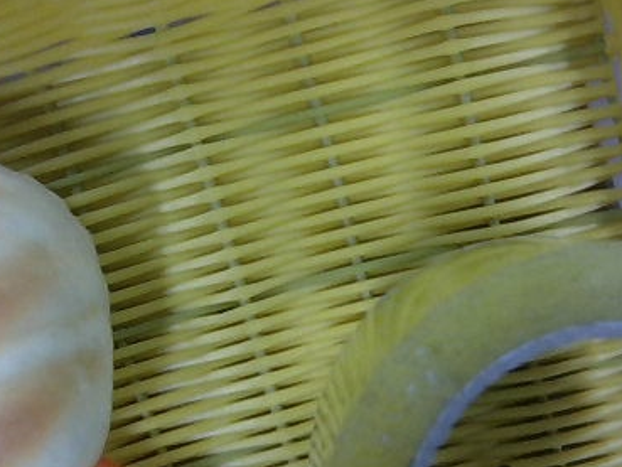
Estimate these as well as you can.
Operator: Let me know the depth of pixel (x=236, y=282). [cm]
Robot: Roughly 21.3 cm
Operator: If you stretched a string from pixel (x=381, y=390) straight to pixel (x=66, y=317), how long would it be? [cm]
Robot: Roughly 8.3 cm
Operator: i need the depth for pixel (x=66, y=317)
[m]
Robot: Roughly 0.181 m
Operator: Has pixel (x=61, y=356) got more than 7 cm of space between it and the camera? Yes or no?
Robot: Yes
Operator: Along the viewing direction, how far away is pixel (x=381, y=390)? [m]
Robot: Roughly 0.136 m
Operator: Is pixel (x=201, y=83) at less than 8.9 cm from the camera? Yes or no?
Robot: No
